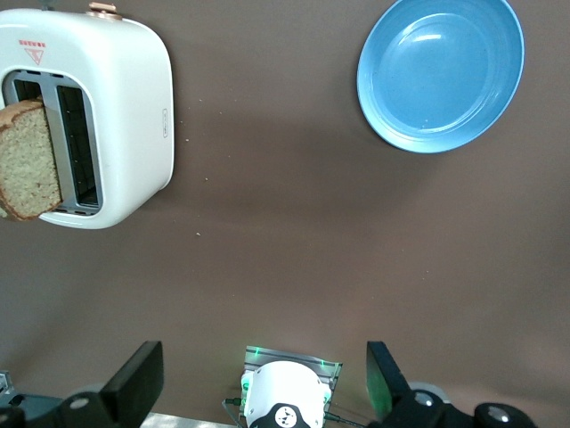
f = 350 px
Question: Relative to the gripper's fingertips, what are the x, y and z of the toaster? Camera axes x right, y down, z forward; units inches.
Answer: -6.6, -8.0, 6.2

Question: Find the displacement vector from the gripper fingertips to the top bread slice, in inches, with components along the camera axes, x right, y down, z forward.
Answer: -9.8, -3.5, 7.1

